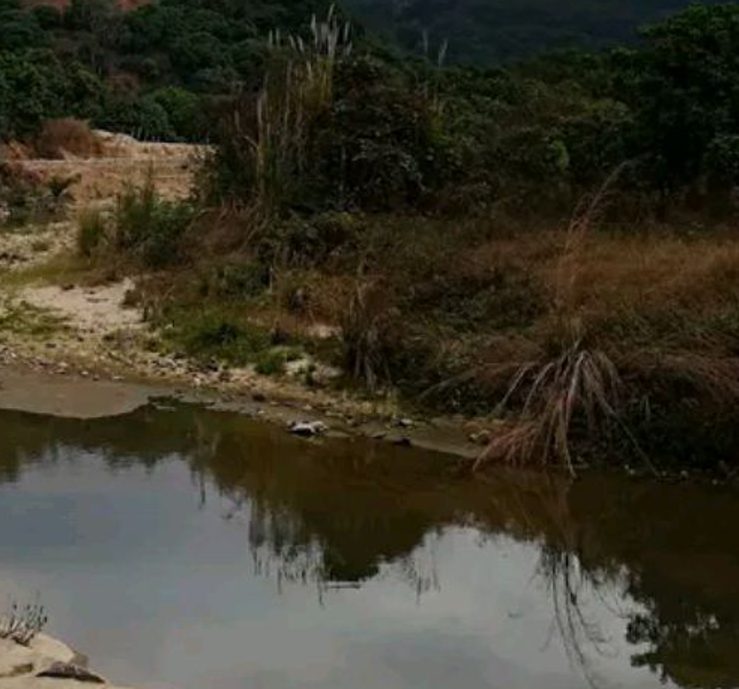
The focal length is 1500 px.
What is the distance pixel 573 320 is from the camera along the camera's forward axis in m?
14.0

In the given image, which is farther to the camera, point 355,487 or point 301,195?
point 301,195

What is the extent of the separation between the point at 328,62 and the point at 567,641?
42.9 ft

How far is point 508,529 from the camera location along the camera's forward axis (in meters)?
11.4

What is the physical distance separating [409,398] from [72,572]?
5.93 metres

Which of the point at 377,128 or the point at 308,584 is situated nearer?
the point at 308,584

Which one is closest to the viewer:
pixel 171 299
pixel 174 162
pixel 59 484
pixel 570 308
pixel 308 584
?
pixel 308 584

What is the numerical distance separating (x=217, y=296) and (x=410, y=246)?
2638 mm

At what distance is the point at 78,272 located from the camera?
21960mm

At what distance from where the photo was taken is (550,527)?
1144cm

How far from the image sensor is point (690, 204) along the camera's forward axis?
18422 millimetres

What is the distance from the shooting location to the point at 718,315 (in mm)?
13695

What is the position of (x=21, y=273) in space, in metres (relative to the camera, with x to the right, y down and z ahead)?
(-5.34, -1.09, 22.67)

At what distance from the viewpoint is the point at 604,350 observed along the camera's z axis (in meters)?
13.6

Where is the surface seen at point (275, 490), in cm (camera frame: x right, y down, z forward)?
(-78, 120, 1229)

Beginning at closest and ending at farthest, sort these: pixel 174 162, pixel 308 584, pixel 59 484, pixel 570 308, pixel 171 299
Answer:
pixel 308 584 → pixel 59 484 → pixel 570 308 → pixel 171 299 → pixel 174 162

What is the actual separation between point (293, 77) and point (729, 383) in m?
9.64

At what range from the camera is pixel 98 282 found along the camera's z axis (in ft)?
68.6

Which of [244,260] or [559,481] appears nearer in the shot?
[559,481]

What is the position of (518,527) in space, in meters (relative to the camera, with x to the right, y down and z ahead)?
(1.13, 1.39, 11.44)

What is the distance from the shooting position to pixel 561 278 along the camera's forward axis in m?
15.3

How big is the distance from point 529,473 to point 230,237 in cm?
829

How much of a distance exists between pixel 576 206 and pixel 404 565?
29.4ft
